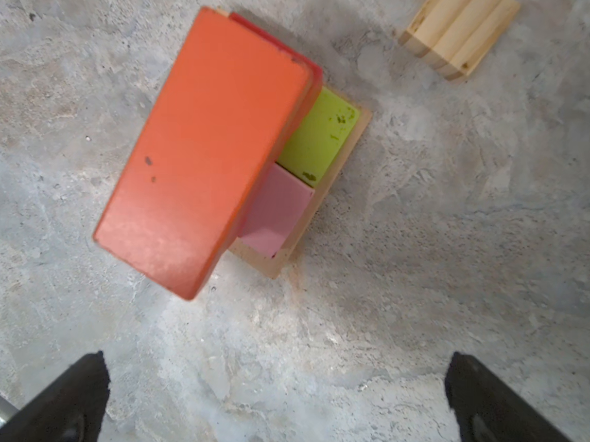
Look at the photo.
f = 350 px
(1) Would tapping the small tan block near column 465, row 15 from the left move it closer to the middle of the image?
Options: yes | no
Solution: no
(2) If the image were flipped so that left becomes right, which side of the small tan block near column 465, row 15 would the lime-green brick near column 314, row 144 be on, right or left?
Options: left | right
Solution: right
